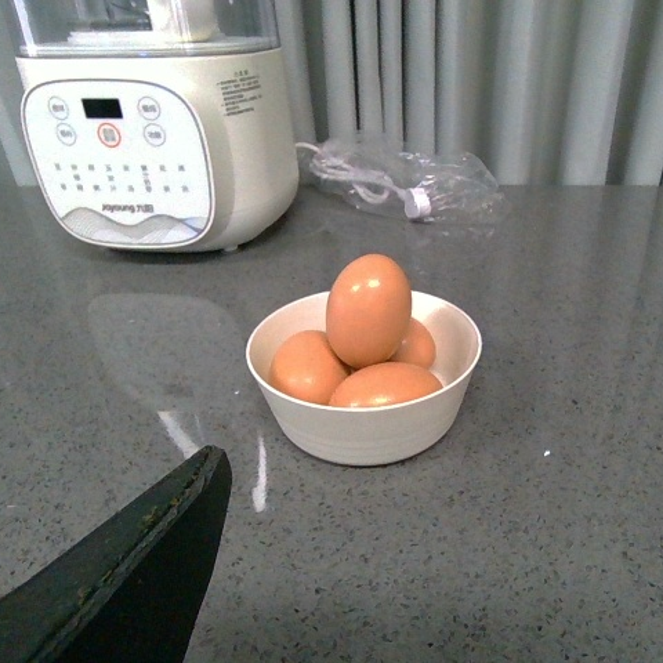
Question: in the photo, which way should the gripper shift sideways to get in line with the smooth orange-brown egg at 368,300?
Answer: Left

Question: The white bowl at 347,435 left of the jaws? (Y/N)
Answer: Y

Question: The smooth orange-brown egg doesn't move. Which direction in the frame, up or down, does the white bowl at 347,435 have to travel to reach it?
Answer: Up

Question: If the gripper were moved 0.1 m forward, would its fingertips pass beyond the smooth orange-brown egg? (Y/N)
Answer: N

